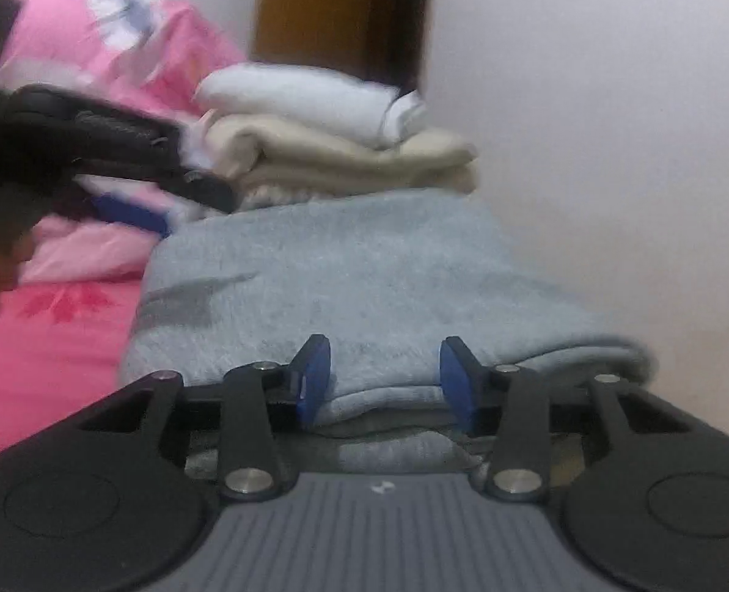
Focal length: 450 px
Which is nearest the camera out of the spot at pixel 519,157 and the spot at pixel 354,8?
The spot at pixel 519,157.
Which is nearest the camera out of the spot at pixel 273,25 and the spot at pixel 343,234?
The spot at pixel 343,234.
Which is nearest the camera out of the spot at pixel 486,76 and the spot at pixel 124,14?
The spot at pixel 124,14.
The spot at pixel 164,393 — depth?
0.08 m.
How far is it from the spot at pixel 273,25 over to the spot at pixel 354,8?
0.53 m.
